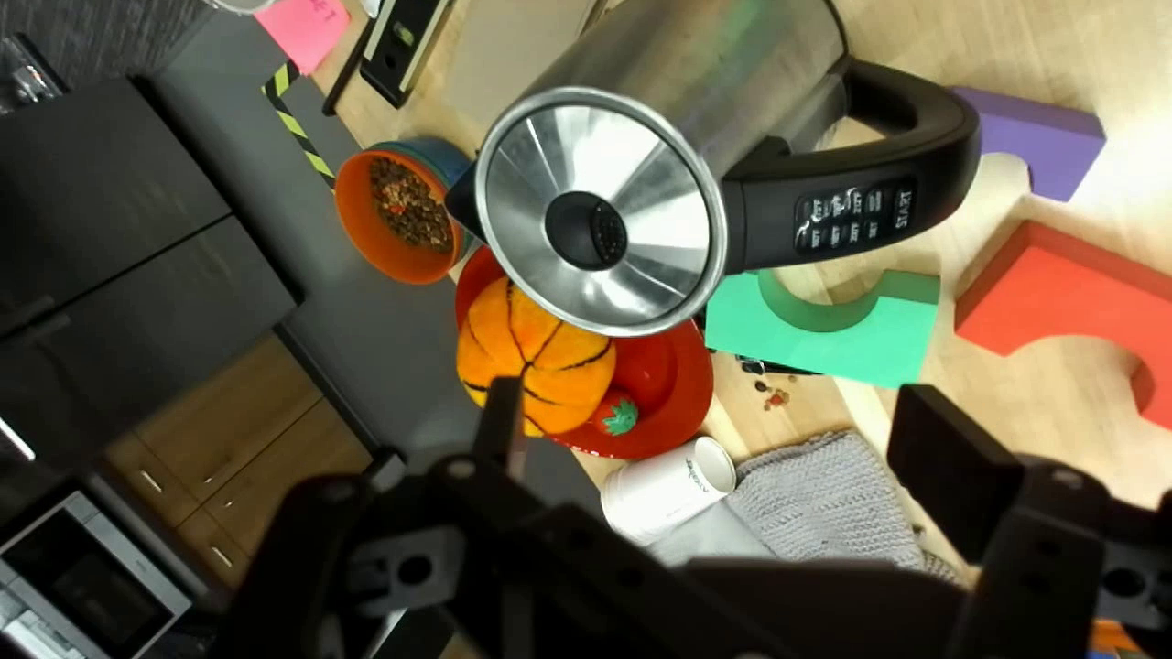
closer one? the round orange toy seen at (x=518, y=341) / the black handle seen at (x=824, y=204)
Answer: the black handle
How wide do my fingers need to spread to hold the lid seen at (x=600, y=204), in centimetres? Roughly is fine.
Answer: 11 cm
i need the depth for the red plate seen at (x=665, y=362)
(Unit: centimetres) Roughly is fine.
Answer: 60 cm
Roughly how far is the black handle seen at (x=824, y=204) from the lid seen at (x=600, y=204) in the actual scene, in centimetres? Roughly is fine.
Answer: 9 cm
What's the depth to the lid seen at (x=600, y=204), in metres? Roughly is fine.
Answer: 0.27 m
